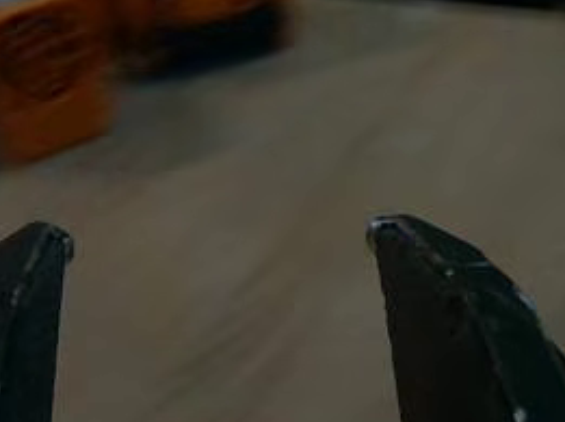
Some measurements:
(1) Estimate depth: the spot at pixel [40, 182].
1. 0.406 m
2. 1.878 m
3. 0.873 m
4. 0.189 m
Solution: 1. 0.406 m
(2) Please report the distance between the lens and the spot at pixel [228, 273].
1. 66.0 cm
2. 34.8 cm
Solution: 2. 34.8 cm
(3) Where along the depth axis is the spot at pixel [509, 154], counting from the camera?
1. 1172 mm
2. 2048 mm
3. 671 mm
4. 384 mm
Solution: 4. 384 mm
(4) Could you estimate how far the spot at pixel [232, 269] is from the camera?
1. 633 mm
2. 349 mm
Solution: 2. 349 mm
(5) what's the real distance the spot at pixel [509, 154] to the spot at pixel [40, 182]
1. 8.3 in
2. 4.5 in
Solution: 1. 8.3 in
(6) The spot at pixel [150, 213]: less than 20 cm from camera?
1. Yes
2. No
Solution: 2. No
